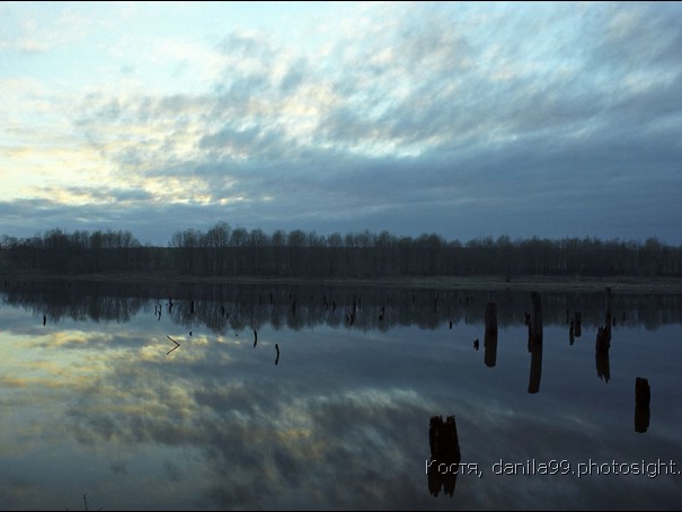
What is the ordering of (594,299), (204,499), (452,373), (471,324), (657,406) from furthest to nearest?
(594,299) > (471,324) > (452,373) > (657,406) > (204,499)

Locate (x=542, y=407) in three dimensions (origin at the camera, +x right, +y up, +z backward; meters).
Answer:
(7.14, -5.38, -17.96)

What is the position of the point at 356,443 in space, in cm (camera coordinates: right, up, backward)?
(43, -515, -1389)

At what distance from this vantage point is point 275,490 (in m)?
11.2

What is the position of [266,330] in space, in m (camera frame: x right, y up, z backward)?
(-5.50, -5.57, -37.50)

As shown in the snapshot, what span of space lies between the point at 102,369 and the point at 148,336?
36.6 feet

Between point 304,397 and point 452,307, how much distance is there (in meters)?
43.8

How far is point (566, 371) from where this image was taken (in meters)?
24.6

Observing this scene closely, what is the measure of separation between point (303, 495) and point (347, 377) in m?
11.5

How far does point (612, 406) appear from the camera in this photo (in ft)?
60.1

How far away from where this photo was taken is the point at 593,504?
1072 cm

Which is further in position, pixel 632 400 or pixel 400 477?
pixel 632 400

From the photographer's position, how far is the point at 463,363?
85.7 feet

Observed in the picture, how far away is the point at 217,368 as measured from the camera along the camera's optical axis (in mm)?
23658

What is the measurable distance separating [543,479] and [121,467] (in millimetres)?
9992

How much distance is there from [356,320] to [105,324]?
2062cm

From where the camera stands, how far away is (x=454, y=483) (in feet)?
38.1

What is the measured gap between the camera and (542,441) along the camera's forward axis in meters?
14.4

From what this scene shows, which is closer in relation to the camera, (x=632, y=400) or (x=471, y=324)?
(x=632, y=400)

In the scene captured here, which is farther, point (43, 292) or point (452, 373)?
point (43, 292)

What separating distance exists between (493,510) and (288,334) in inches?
1039

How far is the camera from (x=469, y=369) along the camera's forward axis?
24724 mm

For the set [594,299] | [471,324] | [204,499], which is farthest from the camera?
[594,299]
